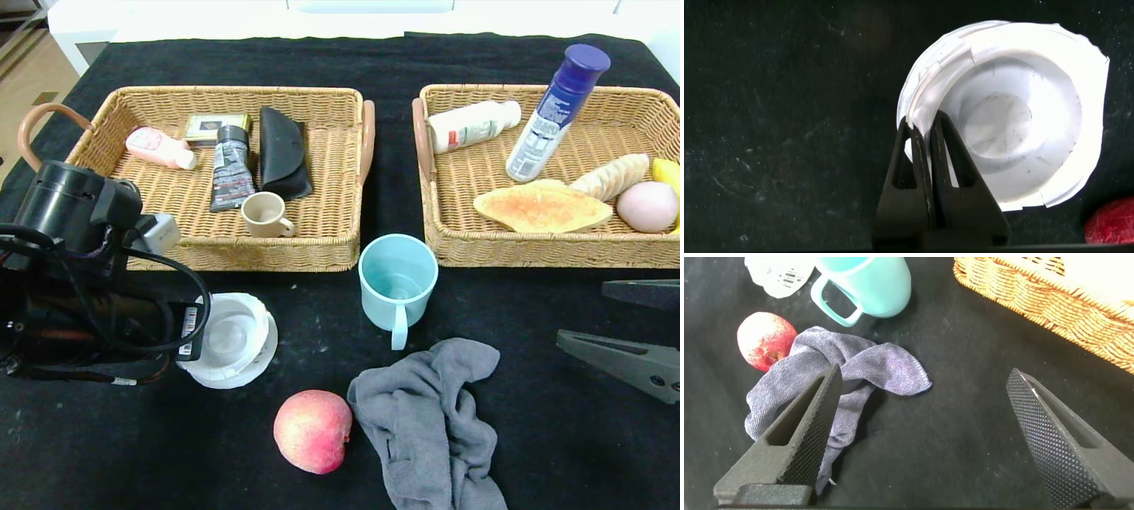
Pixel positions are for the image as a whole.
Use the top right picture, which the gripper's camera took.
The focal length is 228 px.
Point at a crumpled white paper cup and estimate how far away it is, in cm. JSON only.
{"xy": [1014, 120], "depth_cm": 12.6}
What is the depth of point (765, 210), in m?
0.149
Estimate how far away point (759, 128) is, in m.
0.128
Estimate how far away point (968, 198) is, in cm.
7.1
